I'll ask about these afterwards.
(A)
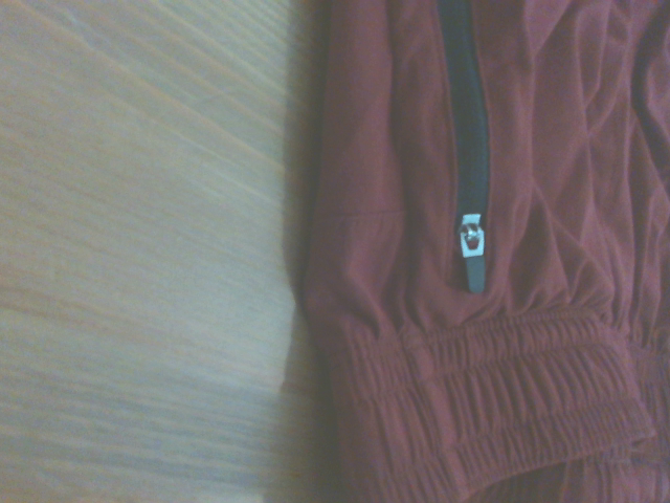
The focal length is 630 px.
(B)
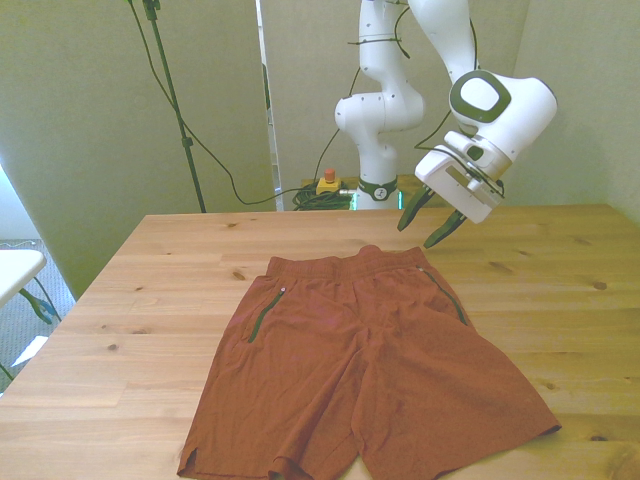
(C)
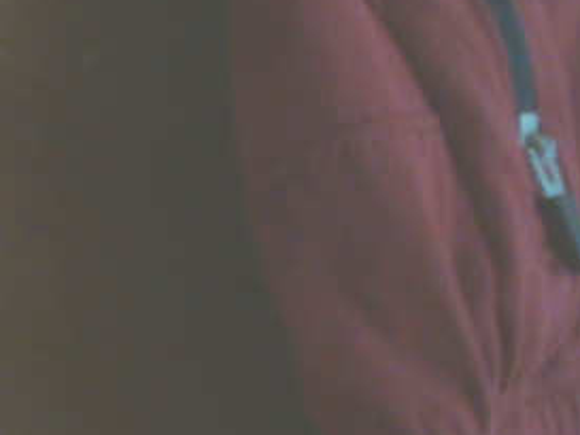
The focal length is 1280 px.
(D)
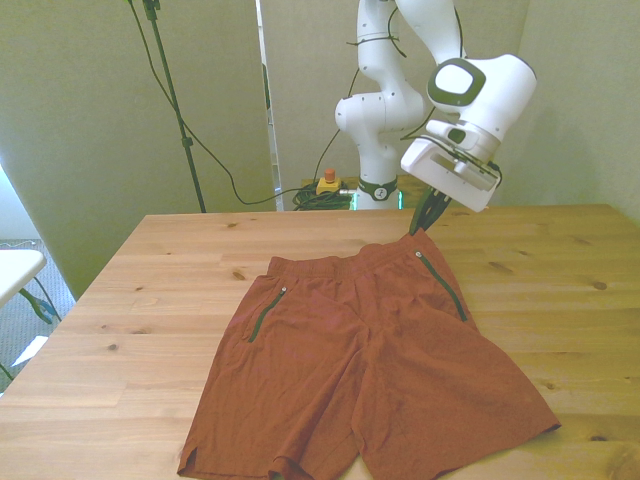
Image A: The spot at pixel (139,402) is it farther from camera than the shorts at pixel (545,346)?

Nope

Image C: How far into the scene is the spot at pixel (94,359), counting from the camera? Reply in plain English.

It's about 7.6 in away.

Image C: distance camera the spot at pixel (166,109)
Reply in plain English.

Roughly 8.1 in.

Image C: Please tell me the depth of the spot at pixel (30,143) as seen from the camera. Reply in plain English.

About 7.4 in from the camera.

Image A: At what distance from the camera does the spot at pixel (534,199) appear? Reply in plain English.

It's 7.5 in away.

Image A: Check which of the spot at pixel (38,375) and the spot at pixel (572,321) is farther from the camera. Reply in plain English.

I'd go with the spot at pixel (572,321).

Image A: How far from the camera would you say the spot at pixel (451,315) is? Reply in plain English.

6.7 in from the camera.

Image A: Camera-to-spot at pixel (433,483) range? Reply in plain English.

That's 6.3 in.

